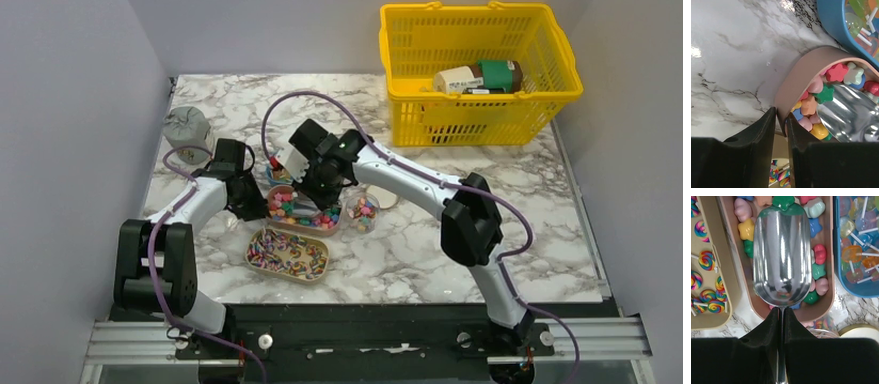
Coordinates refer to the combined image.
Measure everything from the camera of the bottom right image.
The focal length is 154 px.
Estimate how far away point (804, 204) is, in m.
0.168
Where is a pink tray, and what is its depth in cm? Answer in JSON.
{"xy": [829, 280], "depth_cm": 19.1}
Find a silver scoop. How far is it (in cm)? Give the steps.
Location: (782, 254)
Edges: (758, 294), (807, 292)
Size in pixels = √((807 − 758)² + (294 − 292)²) = 49 px
True size ≈ 4.3 cm
Distance = focal length × true size ÷ size in pixels = 154 × 4.3 ÷ 49 = 13.5 cm
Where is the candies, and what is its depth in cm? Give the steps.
Location: (820, 254)
Edges: (819, 244), (821, 264)
Size in pixels = √((821 − 819)² + (264 − 244)²) = 20 px
True size ≈ 2.4 cm
Distance = focal length × true size ÷ size in pixels = 154 × 2.4 ÷ 20 = 18.5 cm
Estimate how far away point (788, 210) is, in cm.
12.0
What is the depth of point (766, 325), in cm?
9.9
